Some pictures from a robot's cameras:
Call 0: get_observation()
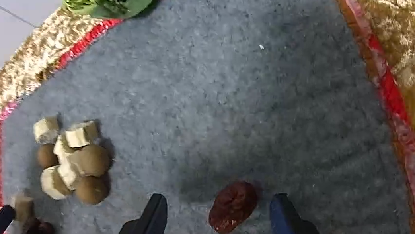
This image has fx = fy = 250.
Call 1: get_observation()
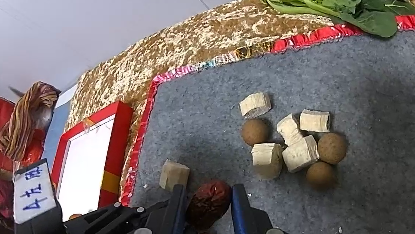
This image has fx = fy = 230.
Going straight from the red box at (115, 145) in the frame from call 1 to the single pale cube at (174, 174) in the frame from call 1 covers 5.0 inches.
